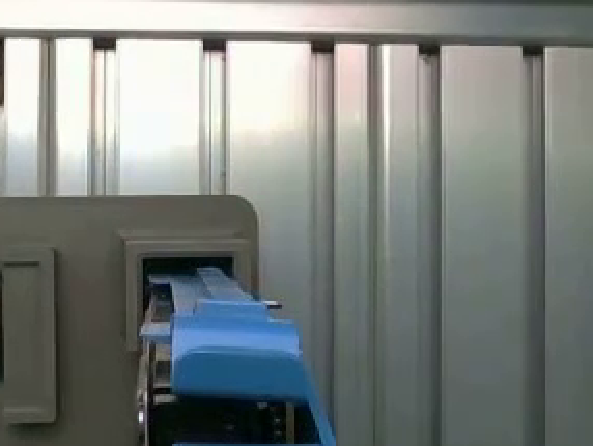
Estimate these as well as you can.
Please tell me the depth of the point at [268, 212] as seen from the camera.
30 centimeters

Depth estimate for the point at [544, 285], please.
33 centimeters

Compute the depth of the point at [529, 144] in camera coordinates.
32 centimeters

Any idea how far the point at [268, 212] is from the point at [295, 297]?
3 centimeters

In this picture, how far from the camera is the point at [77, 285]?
28 centimeters

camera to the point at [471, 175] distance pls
32 centimeters

